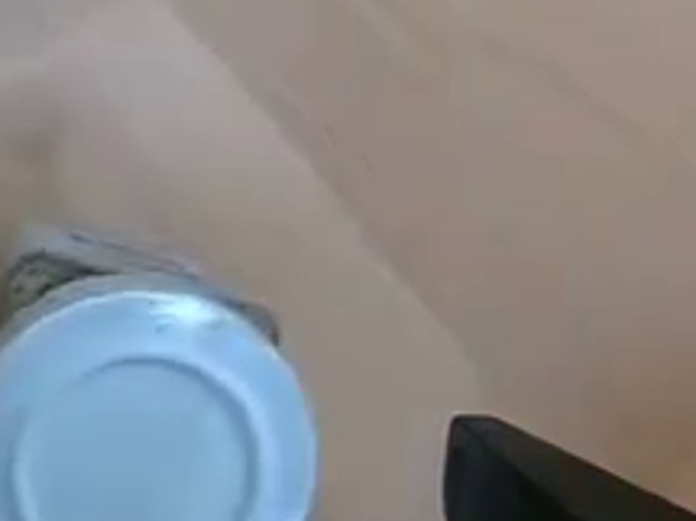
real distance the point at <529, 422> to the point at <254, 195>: 84 millimeters
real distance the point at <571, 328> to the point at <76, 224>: 116 millimeters
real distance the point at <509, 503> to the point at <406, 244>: 151 millimeters
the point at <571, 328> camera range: 258 millimeters
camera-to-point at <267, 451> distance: 126 millimeters
